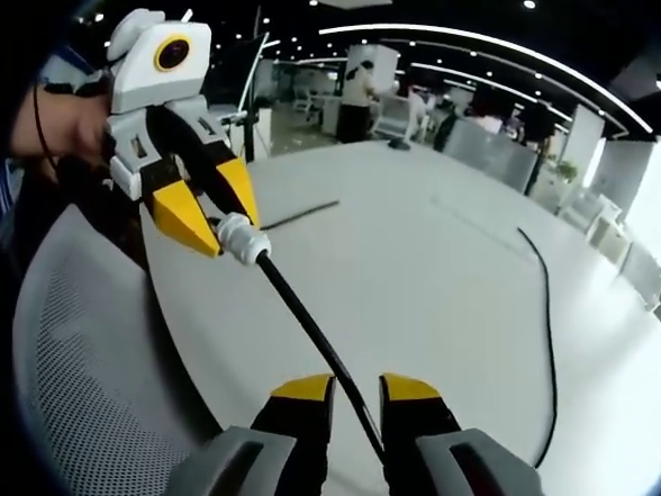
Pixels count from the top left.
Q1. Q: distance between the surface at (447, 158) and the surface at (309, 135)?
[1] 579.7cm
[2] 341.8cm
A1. [2]

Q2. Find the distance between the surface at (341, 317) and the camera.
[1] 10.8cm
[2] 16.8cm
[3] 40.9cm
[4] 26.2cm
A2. [4]

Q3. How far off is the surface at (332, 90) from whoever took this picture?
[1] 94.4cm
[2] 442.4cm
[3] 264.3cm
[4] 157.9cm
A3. [2]

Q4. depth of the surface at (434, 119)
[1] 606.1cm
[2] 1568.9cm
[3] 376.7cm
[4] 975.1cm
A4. [3]

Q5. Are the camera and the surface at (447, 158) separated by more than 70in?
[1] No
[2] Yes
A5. [1]

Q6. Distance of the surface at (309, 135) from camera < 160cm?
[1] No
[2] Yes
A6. [1]

